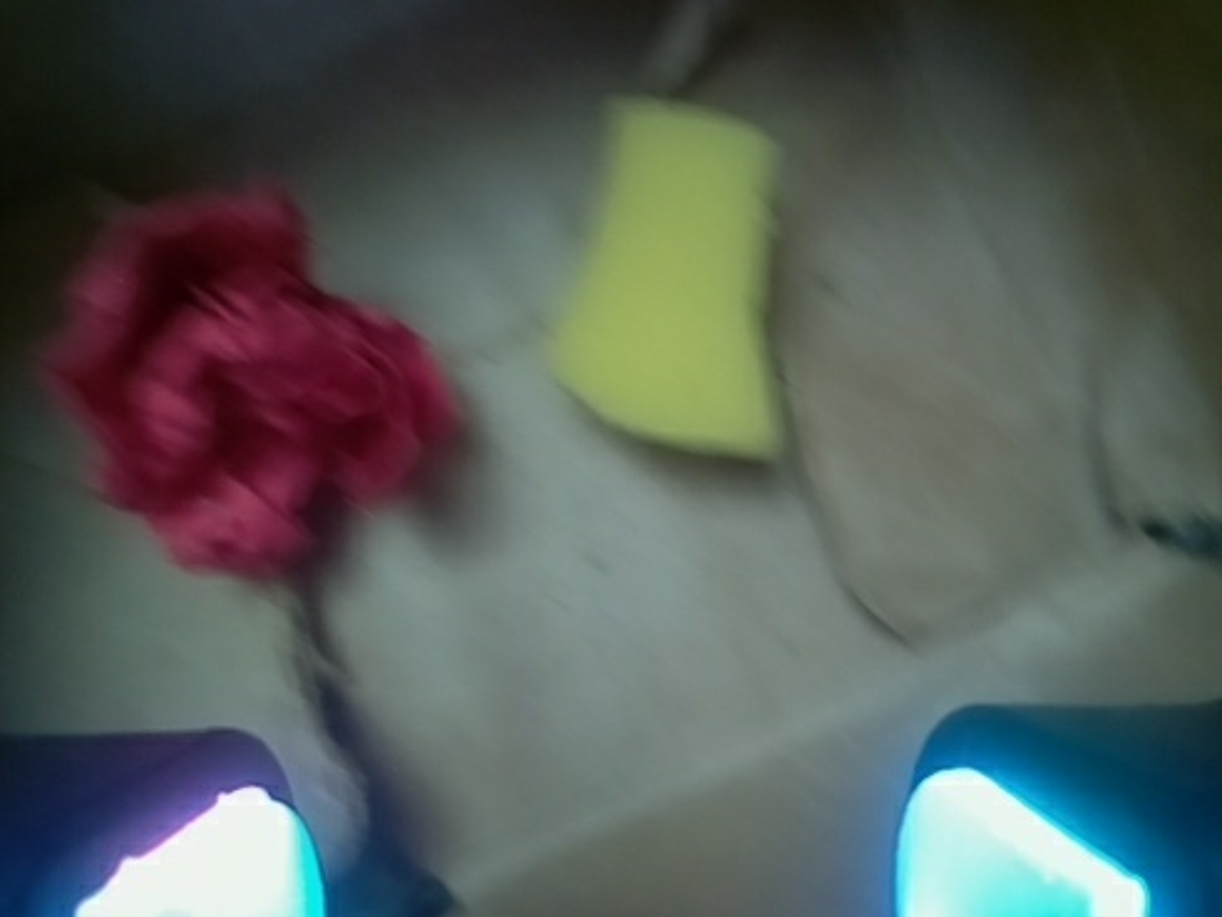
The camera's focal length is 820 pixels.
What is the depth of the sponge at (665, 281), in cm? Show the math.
Physical size ≈ 5.6 cm
Opposite edges: (665, 103), (665, 443)
Apparent size = 443 - 103 = 340 px
Distance = focal length × physical size / apparent size = 820 × 5.6 / 340 = 13.5 cm
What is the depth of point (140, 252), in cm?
11.2
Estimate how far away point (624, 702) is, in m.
0.165
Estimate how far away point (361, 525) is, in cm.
16.7
